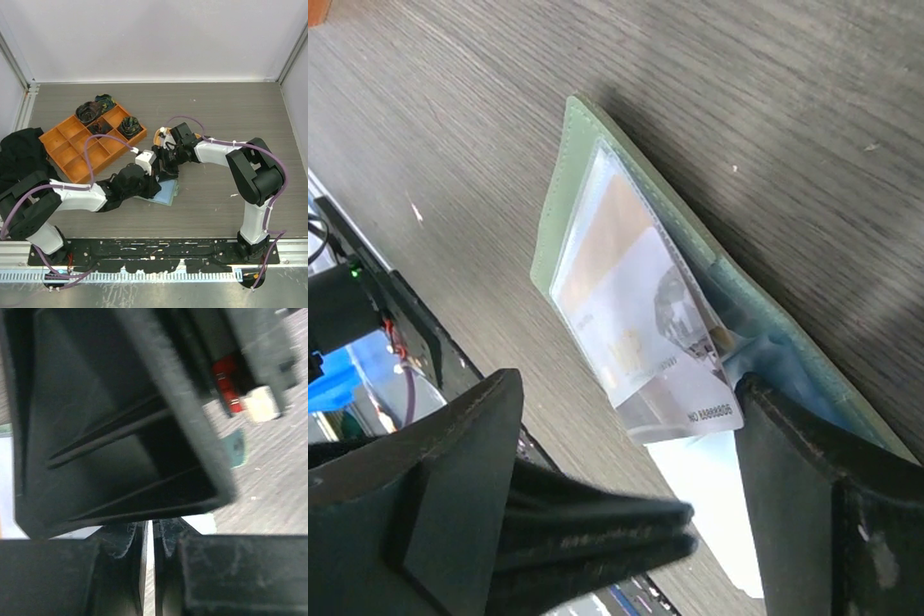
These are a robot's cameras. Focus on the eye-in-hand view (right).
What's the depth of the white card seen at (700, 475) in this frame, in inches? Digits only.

7.0

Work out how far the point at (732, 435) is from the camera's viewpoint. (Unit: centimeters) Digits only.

15.8

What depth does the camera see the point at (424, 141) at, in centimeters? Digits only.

26.1

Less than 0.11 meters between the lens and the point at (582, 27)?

No.

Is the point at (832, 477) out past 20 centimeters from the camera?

No.

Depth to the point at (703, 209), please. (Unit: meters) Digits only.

0.138

